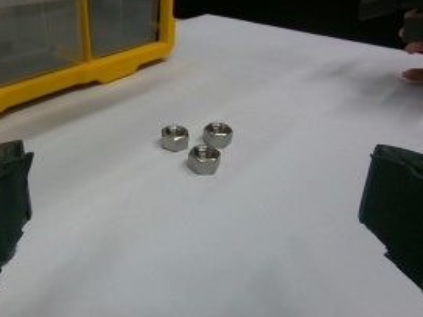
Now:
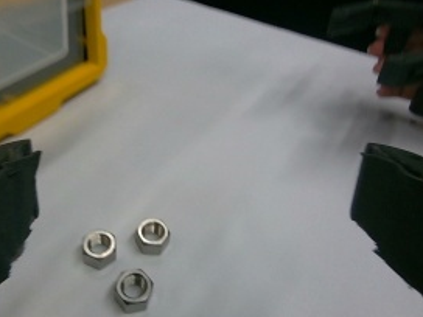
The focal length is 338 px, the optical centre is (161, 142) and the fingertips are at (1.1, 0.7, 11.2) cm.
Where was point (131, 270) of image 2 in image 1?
[202, 144]
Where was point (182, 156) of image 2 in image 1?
[240, 99]
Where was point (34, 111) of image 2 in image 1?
[117, 67]
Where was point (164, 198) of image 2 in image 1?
[226, 118]
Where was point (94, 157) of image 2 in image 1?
[165, 97]
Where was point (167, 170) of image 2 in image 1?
[227, 105]
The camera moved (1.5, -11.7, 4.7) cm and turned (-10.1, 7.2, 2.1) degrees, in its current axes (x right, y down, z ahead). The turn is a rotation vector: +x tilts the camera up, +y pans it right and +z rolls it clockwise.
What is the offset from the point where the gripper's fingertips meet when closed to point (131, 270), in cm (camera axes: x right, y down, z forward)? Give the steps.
Match in image 1: (202, 144)
Lens distortion: small
Corrected for the turn = (202, 144) rotated by (10.1, -7.2, -2.1) degrees = (158, 83)
Parallax in y = 83 - 270 = -187 px
Pixels from centre = 83 - 142 = -59 px
Depth = (focal length * move down - pixels from centre * move ahead) / parallax = (338 * (-11.7) - (-59) * 4.7) / (-187) = (-3954.6 - (-277.3)) / (-187) = -3677.3 / (-187) = 19.7 cm
Right of the camera = (x - centre x) * depth / focal length = (131 - 161) * 19.7 / 338 = -1.7 cm
Down from the camera = (y - centre y) * depth / focal length = (270 - 142) * 19.7 / 338 = 7.5 cm
Offset = (right, down, depth) - fingertips = (-1.7, 7.5, 19.7) - (1.1, 0.7, 11.2) = (-2.8, 6.8, 8.5) cm
Would the fingertips close on that exact spot? no
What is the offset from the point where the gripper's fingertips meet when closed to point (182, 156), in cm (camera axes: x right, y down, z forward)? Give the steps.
Match in image 1: (240, 99)
Lens distortion: small
Corrected for the turn = (240, 99) rotated by (10.1, -7.2, -2.1) degrees = (196, 36)
Parallax in y = 36 - 156 = -120 px
Pixels from centre = 36 - 142 = -106 px
Depth = (focal length * move down - pixels from centre * move ahead) / parallax = (338 * (-11.7) - (-106) * 4.7) / (-120) = (-3954.6 - (-498.2)) / (-120) = -3456.4 / (-120) = 28.8 cm
Right of the camera = (x - centre x) * depth / focal length = (182 - 161) * 28.8 / 338 = 1.8 cm
Down from the camera = (y - centre y) * depth / focal length = (156 - 142) * 28.8 / 338 = 1.2 cm
Offset = (right, down, depth) - fingertips = (1.8, 1.2, 28.8) - (1.1, 0.7, 11.2) = (0.7, 0.5, 17.6) cm
Would the fingertips close on that exact spot? no
